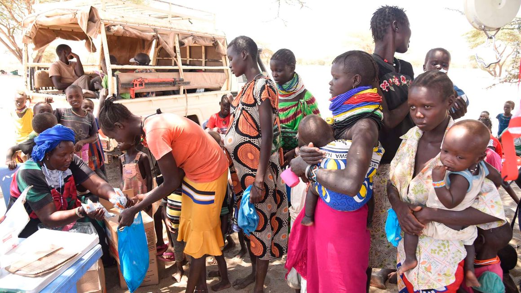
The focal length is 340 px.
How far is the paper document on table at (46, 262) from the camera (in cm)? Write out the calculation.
Opposite edges: (11, 273), (72, 250)
Actual span ≈ 33.7 cm
Apparent span = √((72 − 11)² + (273 − 250)²) = 65 px
Distance = focal length × actual span / apparent span = 340 × 33.7 / 65 = 176.3 cm
